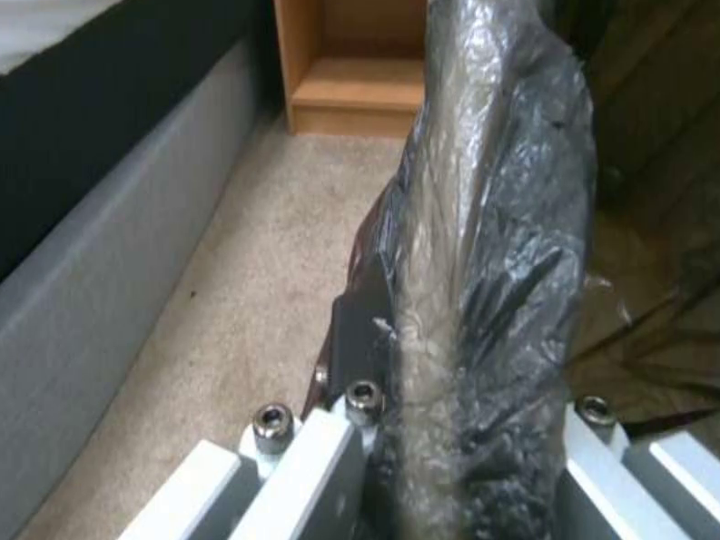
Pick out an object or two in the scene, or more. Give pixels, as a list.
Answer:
- crinkly dark bag (489, 261)

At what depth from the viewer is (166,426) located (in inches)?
21.45

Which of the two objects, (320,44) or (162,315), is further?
(320,44)

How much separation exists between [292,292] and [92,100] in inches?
12.98

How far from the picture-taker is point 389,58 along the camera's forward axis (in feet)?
3.587

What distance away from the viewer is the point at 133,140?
586 mm

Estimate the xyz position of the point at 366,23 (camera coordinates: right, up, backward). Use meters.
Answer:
(0.015, 0.475, -1.152)

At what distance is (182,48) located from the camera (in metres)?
0.663

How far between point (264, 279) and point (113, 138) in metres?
0.267

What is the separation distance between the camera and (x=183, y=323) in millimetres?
662

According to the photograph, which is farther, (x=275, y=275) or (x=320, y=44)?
(x=320, y=44)

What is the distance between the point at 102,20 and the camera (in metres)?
0.503

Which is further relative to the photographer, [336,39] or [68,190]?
[336,39]

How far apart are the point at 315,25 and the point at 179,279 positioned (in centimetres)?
63.0

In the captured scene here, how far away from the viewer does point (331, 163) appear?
93.0cm

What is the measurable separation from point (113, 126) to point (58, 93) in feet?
0.279

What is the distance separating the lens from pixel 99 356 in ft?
1.780

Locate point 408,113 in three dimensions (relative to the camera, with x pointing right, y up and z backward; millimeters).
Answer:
(101, 248, -952)
